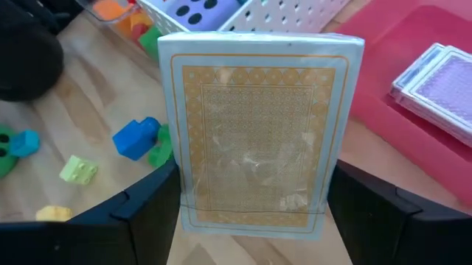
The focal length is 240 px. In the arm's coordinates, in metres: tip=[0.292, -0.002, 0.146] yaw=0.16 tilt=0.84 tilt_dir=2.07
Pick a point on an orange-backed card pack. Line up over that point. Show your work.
Orange-backed card pack: at (254, 132)
Going straight down, the gripper lands at: (258, 171)
Offset right in the image ≈ 0.005 m
Offset up in the image ≈ 0.008 m
Image right, in the arm's axes = (cos(yaw), sin(yaw)) = (cos(0.16), sin(0.16)) = (0.987, 0.159)
Image up, in the arm's axes = (-sin(yaw), cos(yaw)) = (-0.159, 0.987)
Move = offset right × image right + offset up × image up = 0.005 × (0.987, 0.159) + 0.008 × (-0.159, 0.987) = (0.004, 0.009) m
Target = tip + move = (0.292, -0.002) + (0.004, 0.009) = (0.296, 0.007) m
Length of the move = √(0.004² + 0.009²) = 0.010 m
Lined up to begin with (within 0.02 m)? 0.010 < 0.02, so yes
